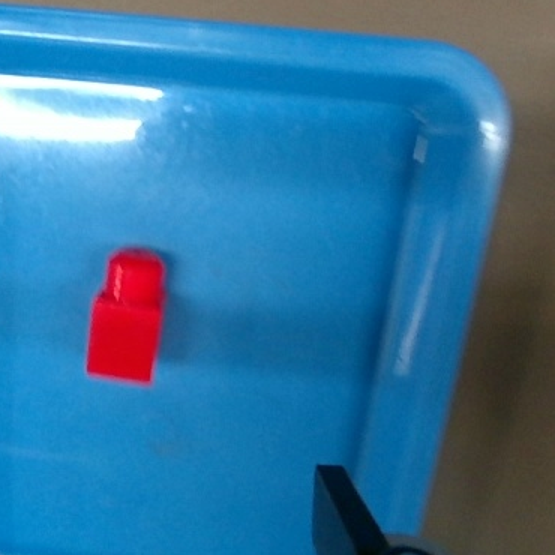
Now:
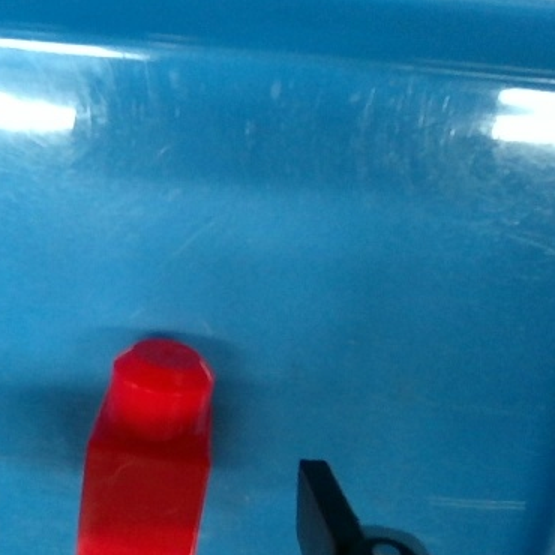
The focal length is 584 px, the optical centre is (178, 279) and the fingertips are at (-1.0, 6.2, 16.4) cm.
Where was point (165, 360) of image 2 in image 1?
[138, 257]
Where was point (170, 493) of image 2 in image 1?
[139, 327]
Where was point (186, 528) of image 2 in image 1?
[148, 349]
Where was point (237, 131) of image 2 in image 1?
[179, 129]
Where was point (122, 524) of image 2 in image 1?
[113, 346]
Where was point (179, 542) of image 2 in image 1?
[145, 356]
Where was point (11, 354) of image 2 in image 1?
[49, 261]
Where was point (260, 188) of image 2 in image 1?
[192, 162]
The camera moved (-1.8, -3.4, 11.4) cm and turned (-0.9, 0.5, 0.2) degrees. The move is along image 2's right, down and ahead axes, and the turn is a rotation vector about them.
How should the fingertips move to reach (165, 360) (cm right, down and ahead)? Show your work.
Same point in image 1: (138, 257)
Lens distortion: small
Without the rotation = (138, 257) rotated by (0.9, -0.5, -0.2) degrees = (133, 248)
Disparity in y = 248 − 360 = -112 px
Pixels from centre = 248 − 279 = -31 px
Depth = (focal length × move down − pixels from centre × move ahead) / disparity = (584 × (-3.4) − (-31) × 11.4) / (-112) = (-1985.6 − (-353.4)) / (-112) = -1632.2 / (-112) = 14.6 cm
Right of the camera = (x − centre x) × depth / focal length = (165 − 178) × 14.6 / 584 = -0.3 cm
Down from the camera = (y − centre y) × depth / focal length = (360 − 279) × 14.6 / 584 = 2.0 cm
From the fingertips = (right, down, depth) − fingertips = (-0.3, 2.0, 14.6) − (-1.0, 6.2, 16.4) = (0.7, -4.2, -1.8) cm
Is that point where the fingertips would close? no
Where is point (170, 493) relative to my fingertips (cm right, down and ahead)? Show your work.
Same point in image 1: (139, 327)
Lens distortion: small
Without the rotation = (139, 327) rotated by (0.9, -0.5, -0.2) degrees = (134, 318)
Disparity in y = 318 − 493 = -175 px
Pixels from centre = 318 − 279 = 39 px
Depth = (focal length × move down − pixels from centre × move ahead) / disparity = (584 × (-3.4) − 39 × 11.4) / (-175) = (-1985.6 − 444.6) / (-175) = -2430.2 / (-175) = 13.9 cm
Right of the camera = (x − centre x) × depth / focal length = (170 − 178) × 13.9 / 584 = -0.2 cm
Down from the camera = (y − centre y) × depth / focal length = (493 − 279) × 13.9 / 584 = 5.1 cm
From the fingertips = (right, down, depth) − fingertips = (-0.2, 5.1, 13.9) − (-1.0, 6.2, 16.4) = (0.8, -1.1, -2.5) cm
Is that point where the fingertips would close? maybe
